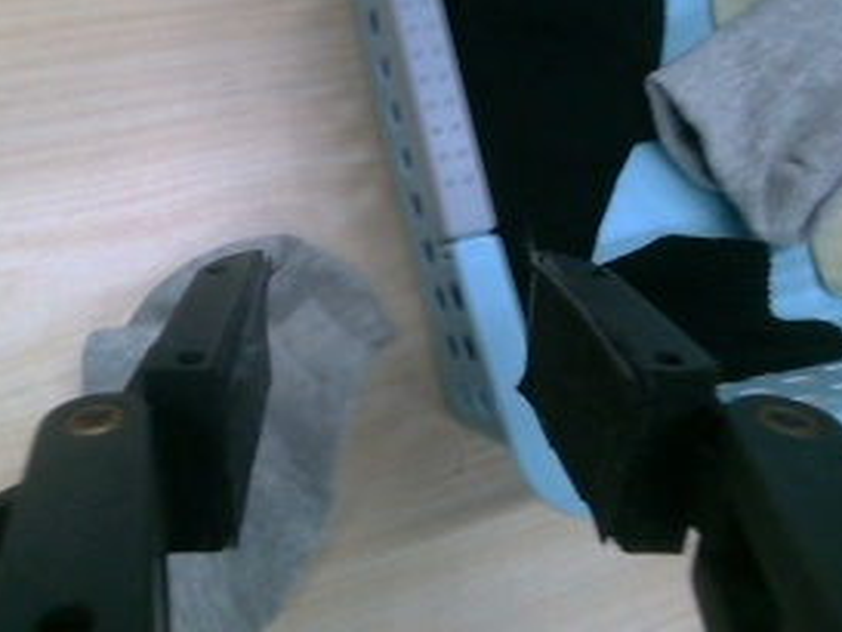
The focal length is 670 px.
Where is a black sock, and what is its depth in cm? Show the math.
Position in the image: (698, 275)
Edges: (665, 238), (803, 366)
Size in pixels = √((803 − 665)² + (366 − 238)²) = 188 px
Actual size ≈ 6.0 cm
Distance = focal length × actual size ÷ size in pixels = 670 × 6.0 ÷ 188 = 21.4 cm
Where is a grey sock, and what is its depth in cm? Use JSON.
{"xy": [775, 100], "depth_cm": 22.9}
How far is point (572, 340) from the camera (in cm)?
8.8
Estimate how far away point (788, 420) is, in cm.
6.6
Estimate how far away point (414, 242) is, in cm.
22.1
